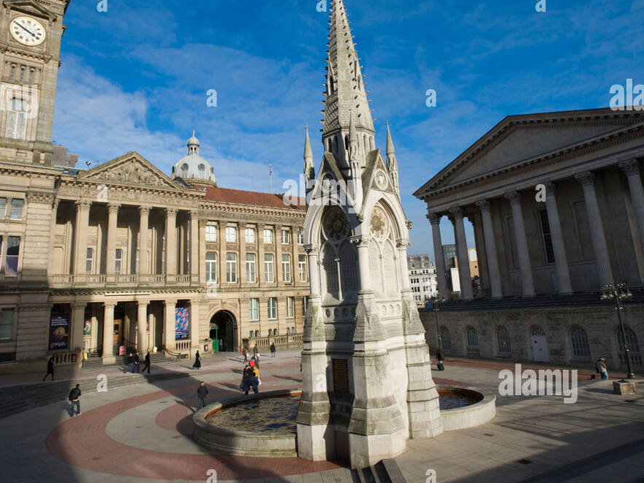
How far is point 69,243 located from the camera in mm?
40691

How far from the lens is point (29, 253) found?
3224cm

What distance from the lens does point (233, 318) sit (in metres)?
48.3

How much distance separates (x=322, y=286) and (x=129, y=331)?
35654mm

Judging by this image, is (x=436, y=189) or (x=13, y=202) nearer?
(x=13, y=202)

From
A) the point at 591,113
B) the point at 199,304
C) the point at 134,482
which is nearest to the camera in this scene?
the point at 134,482

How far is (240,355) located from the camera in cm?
4286

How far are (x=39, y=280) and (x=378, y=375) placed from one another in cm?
3101

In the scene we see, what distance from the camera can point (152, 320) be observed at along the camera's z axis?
4417 centimetres

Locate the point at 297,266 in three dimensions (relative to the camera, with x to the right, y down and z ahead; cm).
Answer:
(-313, 317, 5372)

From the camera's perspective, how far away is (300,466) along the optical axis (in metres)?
11.9

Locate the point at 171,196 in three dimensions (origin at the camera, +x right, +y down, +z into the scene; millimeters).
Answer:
(-15698, -4736, 43282)

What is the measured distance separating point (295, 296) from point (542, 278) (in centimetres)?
2761

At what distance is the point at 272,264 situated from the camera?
5227cm

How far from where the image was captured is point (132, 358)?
36062mm

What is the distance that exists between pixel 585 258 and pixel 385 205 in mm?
28074

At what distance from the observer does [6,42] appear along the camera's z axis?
110 feet

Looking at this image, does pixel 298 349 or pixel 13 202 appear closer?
pixel 13 202

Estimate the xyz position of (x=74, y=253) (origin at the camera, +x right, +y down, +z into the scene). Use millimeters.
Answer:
(-23220, 1079, 39218)

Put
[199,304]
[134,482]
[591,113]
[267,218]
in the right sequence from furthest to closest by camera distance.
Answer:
[267,218] > [199,304] > [591,113] > [134,482]

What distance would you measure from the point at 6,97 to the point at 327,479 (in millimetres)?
38319

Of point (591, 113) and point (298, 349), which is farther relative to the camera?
point (298, 349)

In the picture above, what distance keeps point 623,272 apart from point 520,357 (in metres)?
10.2
